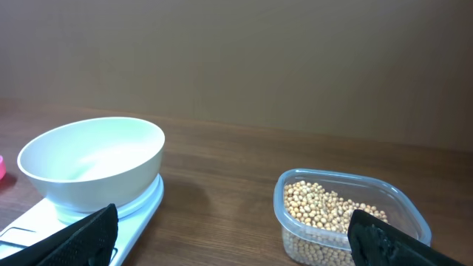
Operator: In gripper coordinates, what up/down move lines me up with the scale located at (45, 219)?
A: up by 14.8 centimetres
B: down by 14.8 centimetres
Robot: B
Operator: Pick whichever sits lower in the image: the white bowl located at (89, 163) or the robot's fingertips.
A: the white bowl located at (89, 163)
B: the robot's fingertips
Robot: B
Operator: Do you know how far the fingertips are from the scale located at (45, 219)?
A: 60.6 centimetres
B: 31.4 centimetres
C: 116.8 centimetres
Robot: B
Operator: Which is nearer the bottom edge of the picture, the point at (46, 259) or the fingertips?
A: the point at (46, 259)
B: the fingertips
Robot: A
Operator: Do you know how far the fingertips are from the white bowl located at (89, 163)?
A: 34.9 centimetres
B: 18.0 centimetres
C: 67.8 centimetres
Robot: A
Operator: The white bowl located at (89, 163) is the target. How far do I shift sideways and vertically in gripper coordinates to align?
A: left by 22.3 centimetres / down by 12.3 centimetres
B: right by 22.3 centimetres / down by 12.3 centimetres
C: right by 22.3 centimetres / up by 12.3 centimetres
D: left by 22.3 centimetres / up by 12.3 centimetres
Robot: A
